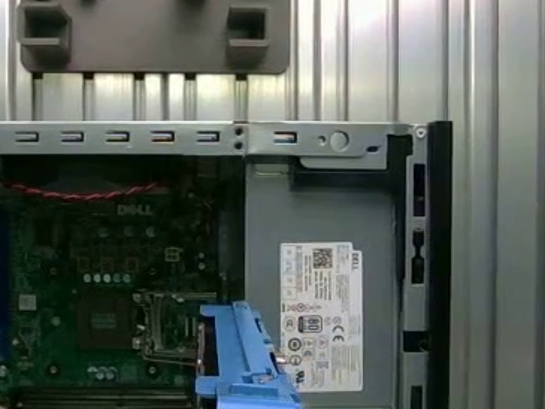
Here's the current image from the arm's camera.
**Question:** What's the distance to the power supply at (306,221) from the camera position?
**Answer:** 30.8 centimetres

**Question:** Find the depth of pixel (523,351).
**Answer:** 48.6 centimetres

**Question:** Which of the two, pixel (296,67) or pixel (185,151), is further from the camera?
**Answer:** pixel (296,67)

